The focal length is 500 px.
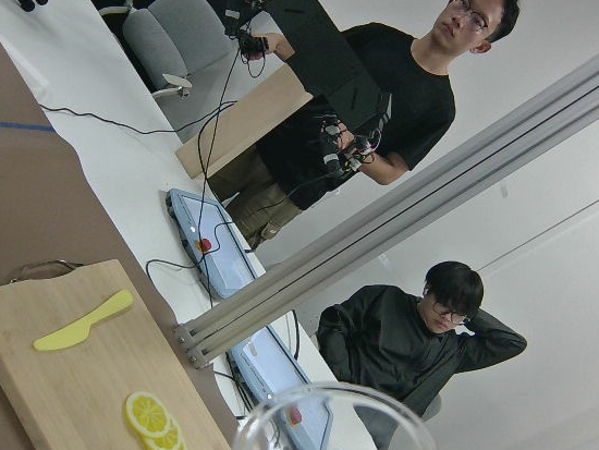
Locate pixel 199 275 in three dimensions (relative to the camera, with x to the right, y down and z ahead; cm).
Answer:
(-22.1, 11.1, 111.1)

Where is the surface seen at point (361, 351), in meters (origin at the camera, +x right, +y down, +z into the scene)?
(0.218, 0.448, 1.804)

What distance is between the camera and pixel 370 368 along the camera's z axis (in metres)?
1.761

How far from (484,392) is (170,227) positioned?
2082 mm

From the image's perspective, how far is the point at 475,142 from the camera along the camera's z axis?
0.608 metres

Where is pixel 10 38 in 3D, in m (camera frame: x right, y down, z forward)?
(-0.594, -0.383, 1.007)

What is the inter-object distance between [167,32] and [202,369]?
83.06 inches

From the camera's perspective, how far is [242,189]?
1.770 m

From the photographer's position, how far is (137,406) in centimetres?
56.4

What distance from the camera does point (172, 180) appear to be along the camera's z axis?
4.169 ft

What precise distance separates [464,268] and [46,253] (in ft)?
5.104

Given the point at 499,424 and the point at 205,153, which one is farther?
the point at 499,424

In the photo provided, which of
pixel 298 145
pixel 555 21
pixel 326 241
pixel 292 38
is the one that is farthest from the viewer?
pixel 555 21

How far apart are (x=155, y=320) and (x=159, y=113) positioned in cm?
90.2

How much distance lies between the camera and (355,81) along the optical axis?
124.2 cm

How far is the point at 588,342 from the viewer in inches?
96.32

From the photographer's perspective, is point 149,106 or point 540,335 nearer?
point 149,106

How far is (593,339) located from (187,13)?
97.67 inches

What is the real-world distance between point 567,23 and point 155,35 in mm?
1907

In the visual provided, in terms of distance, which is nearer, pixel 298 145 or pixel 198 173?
pixel 198 173

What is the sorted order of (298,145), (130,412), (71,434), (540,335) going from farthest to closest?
(540,335) → (298,145) → (130,412) → (71,434)

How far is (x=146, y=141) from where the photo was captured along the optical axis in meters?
1.274

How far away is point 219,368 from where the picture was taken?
3.193 ft
